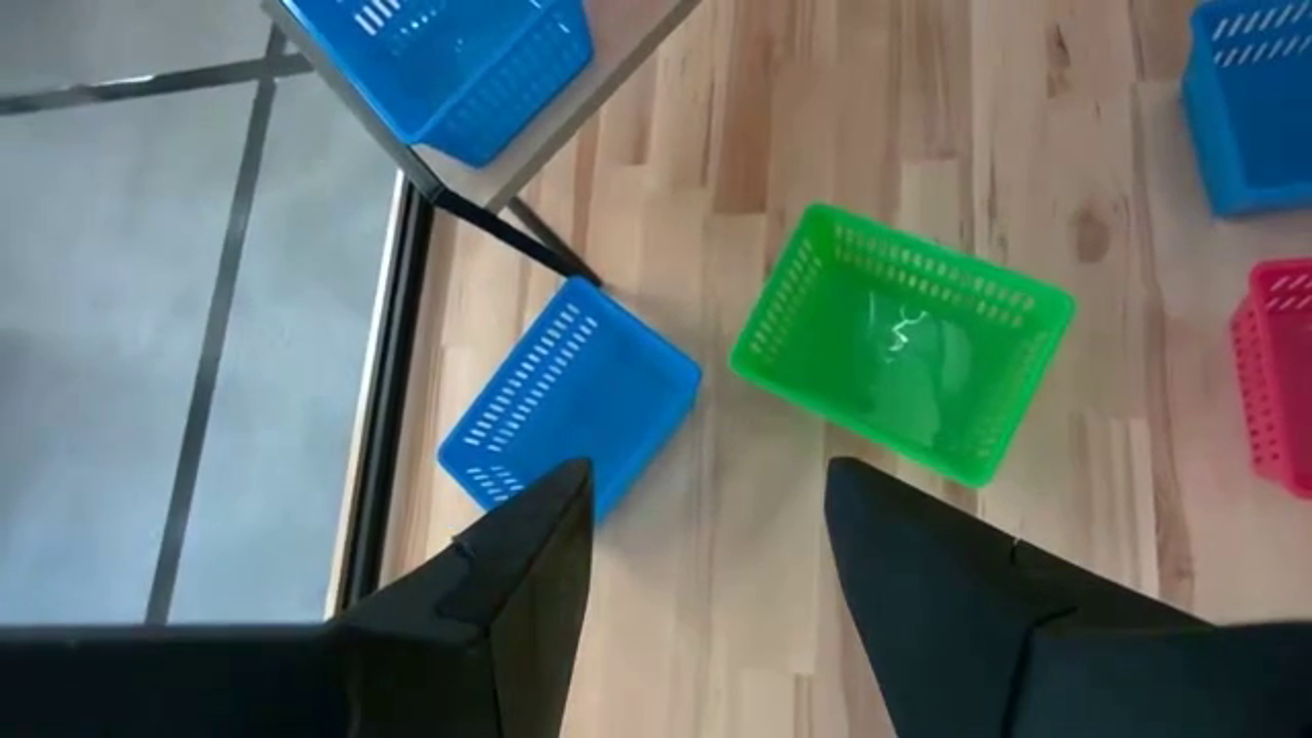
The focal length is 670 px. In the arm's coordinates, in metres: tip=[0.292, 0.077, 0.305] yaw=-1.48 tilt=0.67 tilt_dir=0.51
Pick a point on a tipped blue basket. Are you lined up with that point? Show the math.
Tipped blue basket: at (570, 400)
Going straight down, the gripper lands at: (842, 530)
Error right in the image ≈ -0.179 m
Error up in the image ≈ 0.092 m
Image right, in the arm's axes = (cos(yaw), sin(yaw)) = (cos(-1.48), sin(-1.48)) = (0.091, -0.996)
Image up, in the arm's axes = (-sin(yaw), cos(yaw)) = (0.996, 0.091)
Move = error right × image right + error up × image up = -0.179 × (0.091, -0.996) + 0.092 × (0.996, 0.091) = (0.075, 0.187) m
Goal = tip + move = (0.292, 0.077) + (0.075, 0.187) = (0.367, 0.264) m
Distance to move = √(0.075² + 0.187²) = 0.201 m
Lined up (within 0.02 m)? 0.201 ≥ 0.02, so no
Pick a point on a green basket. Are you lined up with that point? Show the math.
Green basket: at (900, 370)
Going straight down, the gripper lands at: (842, 530)
Error right in the image ≈ 0.042 m
Error up in the image ≈ 0.097 m
Image right, in the arm's axes = (cos(yaw), sin(yaw)) = (cos(-1.48), sin(-1.48)) = (0.091, -0.996)
Image up, in the arm's axes = (-sin(yaw), cos(yaw)) = (0.996, 0.091)
Move = error right × image right + error up × image up = 0.042 × (0.091, -0.996) + 0.097 × (0.996, 0.091) = (0.100, -0.033) m
Goal = tip + move = (0.292, 0.077) + (0.100, -0.033) = (0.392, 0.044) m
Distance to move = √(0.100² + (-0.033)²) = 0.105 m
Lined up (within 0.02 m)? 0.105 ≥ 0.02, so no
